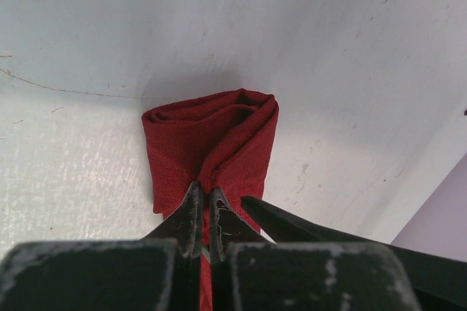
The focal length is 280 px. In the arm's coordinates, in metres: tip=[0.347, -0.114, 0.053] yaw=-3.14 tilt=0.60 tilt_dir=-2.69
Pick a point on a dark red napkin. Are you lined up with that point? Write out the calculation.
Dark red napkin: at (209, 132)
Where the gripper would land if it went straight down: (192, 171)
Gap right in the image: about 0.012 m
Gap up in the image: about 0.021 m
Image right, in the arm's axes = (cos(yaw), sin(yaw)) = (cos(-3.14), sin(-3.14)) = (-1.000, -0.002)
Image up, in the arm's axes = (-sin(yaw), cos(yaw)) = (0.002, -1.000)
Move = gap right * image right + gap up * image up = 0.012 * (-1.000, -0.002) + 0.021 * (0.002, -1.000) = (-0.012, -0.021) m
New position = tip + move = (0.347, -0.114) + (-0.012, -0.021) = (0.335, -0.135) m
Distance to move = sqrt((-0.012)^2 + (-0.021)^2) = 0.024 m
Lined up (within 0.02 m)? 0.024 >= 0.02, so no
